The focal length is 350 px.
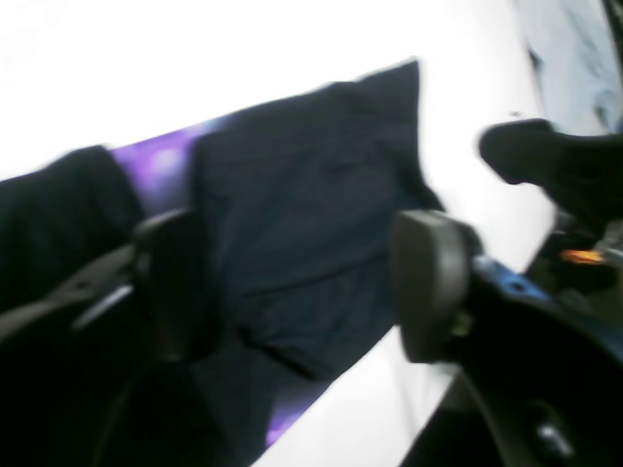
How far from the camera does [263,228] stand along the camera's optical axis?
0.204 meters

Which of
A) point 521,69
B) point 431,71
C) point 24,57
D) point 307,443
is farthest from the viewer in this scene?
point 521,69

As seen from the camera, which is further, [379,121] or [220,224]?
[379,121]

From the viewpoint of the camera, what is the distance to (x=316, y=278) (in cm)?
22.1

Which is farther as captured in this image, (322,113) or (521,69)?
(521,69)

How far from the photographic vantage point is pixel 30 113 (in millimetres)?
144

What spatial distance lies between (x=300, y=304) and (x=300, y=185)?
73 millimetres

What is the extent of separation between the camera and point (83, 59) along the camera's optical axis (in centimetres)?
15.8

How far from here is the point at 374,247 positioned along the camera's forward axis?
0.814ft

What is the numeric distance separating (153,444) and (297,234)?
13.1 centimetres

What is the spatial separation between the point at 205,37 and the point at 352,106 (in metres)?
0.105

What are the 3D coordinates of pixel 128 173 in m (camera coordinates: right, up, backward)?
(-0.087, 0.029, -0.166)

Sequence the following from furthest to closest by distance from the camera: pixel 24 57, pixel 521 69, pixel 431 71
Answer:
pixel 521 69
pixel 431 71
pixel 24 57

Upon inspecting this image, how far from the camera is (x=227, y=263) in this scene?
0.625 feet

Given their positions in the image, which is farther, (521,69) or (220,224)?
(521,69)

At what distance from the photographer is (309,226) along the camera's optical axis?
0.724 feet

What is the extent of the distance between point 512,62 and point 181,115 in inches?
18.30

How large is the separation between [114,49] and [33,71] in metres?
0.037

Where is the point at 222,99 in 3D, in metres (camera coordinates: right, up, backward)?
(-0.051, 0.076, -0.200)

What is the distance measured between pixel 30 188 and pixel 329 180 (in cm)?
15.8

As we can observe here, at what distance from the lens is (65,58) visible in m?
0.154

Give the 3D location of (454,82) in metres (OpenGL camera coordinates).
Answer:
(0.148, 0.156, -0.369)

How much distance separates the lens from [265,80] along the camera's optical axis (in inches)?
8.58
